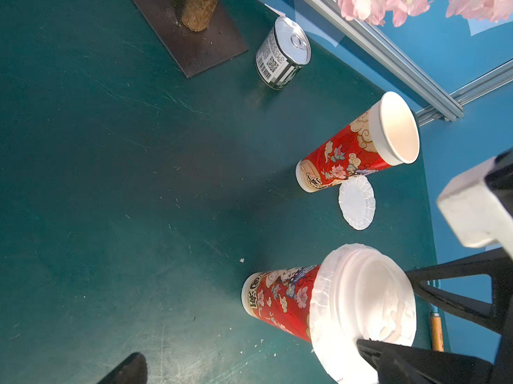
With pixel columns counted from the left edge, is the centre column minus the white lid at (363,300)'s column positive or negative?
negative
If the image were cropped to keep only x < width / 2, would the white lid be cut out?
yes
